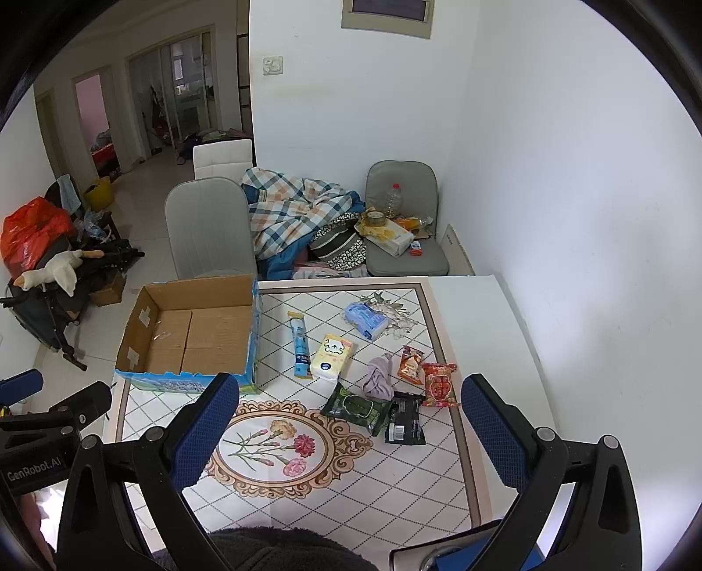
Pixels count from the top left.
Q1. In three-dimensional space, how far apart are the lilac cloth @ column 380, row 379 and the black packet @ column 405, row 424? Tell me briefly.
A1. ~108mm

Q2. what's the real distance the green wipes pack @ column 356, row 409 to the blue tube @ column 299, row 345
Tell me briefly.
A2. Straight line: 194mm.

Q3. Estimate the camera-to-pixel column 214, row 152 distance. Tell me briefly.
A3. Looks like 1231mm.

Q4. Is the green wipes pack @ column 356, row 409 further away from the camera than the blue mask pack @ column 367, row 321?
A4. no

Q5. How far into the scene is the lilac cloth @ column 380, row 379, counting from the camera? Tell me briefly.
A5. It's roughly 534mm from the lens.

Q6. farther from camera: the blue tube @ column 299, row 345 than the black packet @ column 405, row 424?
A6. yes

